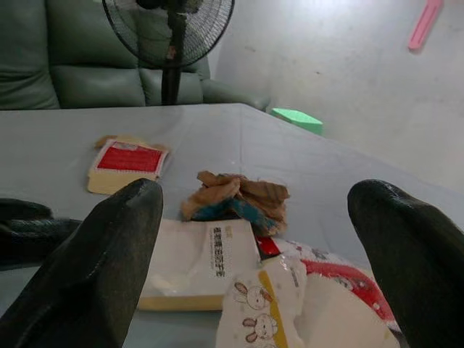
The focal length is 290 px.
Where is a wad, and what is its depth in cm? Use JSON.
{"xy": [235, 198], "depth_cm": 32.7}
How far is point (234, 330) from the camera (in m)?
0.176
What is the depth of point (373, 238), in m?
0.088
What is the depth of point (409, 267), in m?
0.071
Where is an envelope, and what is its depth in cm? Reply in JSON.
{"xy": [196, 262], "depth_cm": 24.9}
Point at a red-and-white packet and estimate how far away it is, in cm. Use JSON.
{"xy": [341, 291], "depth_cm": 21.1}
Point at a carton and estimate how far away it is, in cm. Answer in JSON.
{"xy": [127, 160], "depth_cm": 38.1}
